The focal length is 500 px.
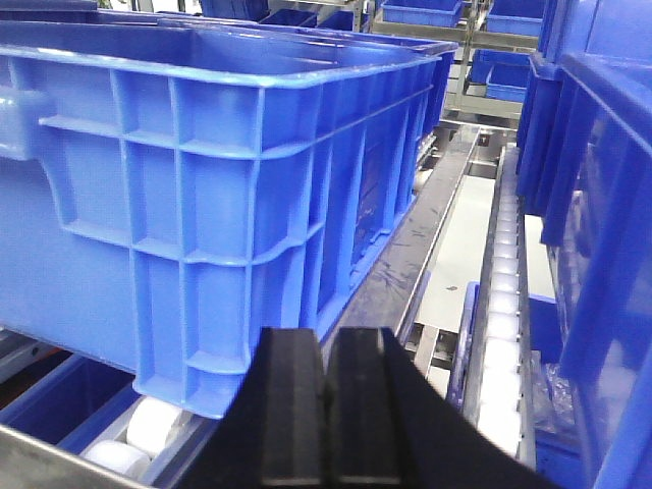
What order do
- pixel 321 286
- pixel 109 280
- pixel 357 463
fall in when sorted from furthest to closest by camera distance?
pixel 321 286 > pixel 109 280 > pixel 357 463

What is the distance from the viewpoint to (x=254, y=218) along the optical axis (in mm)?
214

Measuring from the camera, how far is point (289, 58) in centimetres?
61.4

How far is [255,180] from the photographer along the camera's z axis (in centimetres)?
20.5

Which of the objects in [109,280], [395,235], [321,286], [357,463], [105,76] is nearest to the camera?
[357,463]

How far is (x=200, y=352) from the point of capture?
0.252 metres

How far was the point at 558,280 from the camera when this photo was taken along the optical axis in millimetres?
411

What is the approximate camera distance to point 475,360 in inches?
14.43

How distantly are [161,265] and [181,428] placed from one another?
96mm

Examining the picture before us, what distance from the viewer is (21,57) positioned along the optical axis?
0.214 meters

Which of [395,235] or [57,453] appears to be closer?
[57,453]

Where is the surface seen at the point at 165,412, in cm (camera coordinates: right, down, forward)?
(-8.5, 9.8, 27.4)

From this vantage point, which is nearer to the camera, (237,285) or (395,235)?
(237,285)

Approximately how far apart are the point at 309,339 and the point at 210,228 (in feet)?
0.421

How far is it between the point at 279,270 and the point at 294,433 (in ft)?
0.585

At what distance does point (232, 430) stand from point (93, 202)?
7.62 inches

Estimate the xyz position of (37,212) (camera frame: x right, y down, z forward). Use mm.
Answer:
(-144, -8, 257)

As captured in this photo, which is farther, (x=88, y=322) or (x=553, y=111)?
(x=553, y=111)

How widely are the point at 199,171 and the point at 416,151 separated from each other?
1.205 ft

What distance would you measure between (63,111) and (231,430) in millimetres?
195

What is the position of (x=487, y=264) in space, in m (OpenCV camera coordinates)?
(0.158, 0.034, 0.499)

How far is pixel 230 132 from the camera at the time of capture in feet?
0.661

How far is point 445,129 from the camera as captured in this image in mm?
1025
